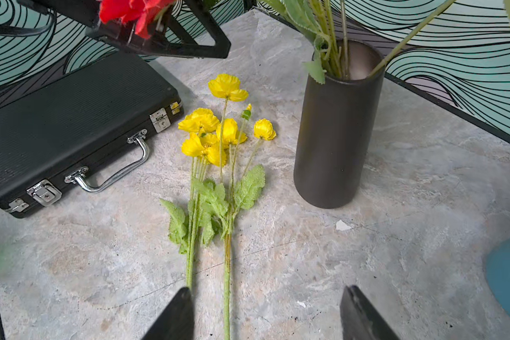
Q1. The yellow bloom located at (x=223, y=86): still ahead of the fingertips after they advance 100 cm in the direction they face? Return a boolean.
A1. false

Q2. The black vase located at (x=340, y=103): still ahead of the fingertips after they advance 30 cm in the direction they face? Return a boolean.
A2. false

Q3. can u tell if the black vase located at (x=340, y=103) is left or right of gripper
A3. right

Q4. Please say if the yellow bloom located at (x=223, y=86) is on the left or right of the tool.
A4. left

